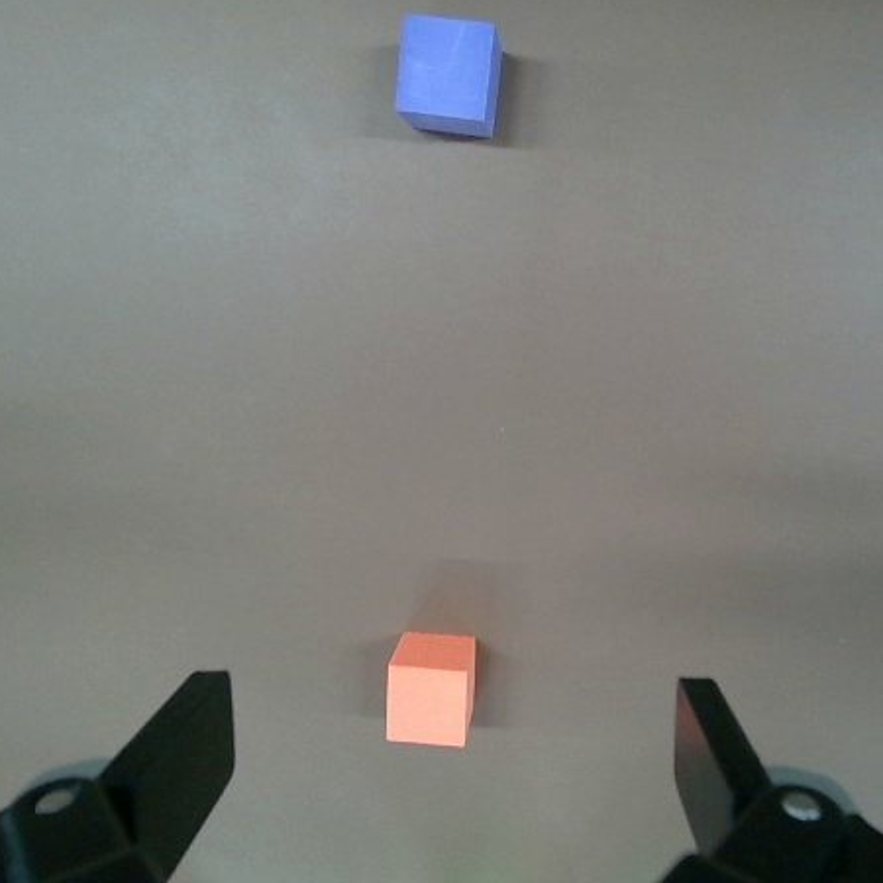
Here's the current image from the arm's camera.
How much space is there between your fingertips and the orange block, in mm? 437
